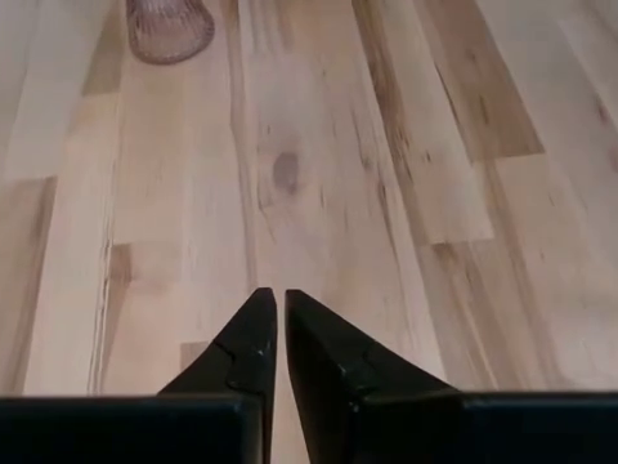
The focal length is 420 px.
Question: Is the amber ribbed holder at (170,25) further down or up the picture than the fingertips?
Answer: up

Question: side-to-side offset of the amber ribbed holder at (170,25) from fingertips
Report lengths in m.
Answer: left 0.071 m

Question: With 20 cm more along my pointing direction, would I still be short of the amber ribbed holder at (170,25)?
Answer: yes

